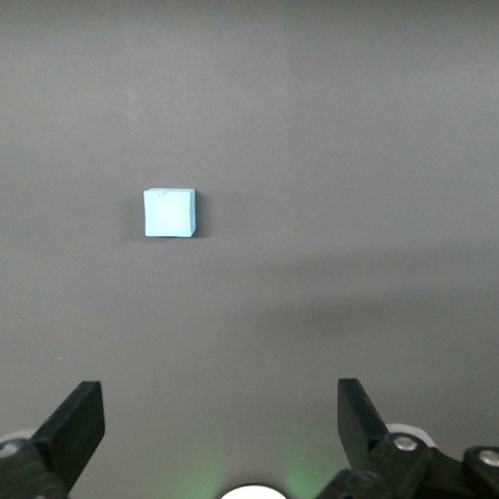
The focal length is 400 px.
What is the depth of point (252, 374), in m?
0.645
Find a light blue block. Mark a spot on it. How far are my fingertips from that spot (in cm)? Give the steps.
Where the fingertips would meet: at (222, 406), depth ≈ 16.4 cm
Light blue block: at (168, 207), depth ≈ 52.2 cm
Ahead = object depth - fingertip depth = 52.2 - 16.4 = 35.8 cm
Right of the fingertips ≈ -9.1 cm
Down from the fingertips ≈ -12.3 cm
Distance = √(ahead² + right² + down²) = √(35.8² + (-9.1)² + (-12.3)²) = 38.9 cm
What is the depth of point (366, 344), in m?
0.638
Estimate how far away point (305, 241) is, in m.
0.598
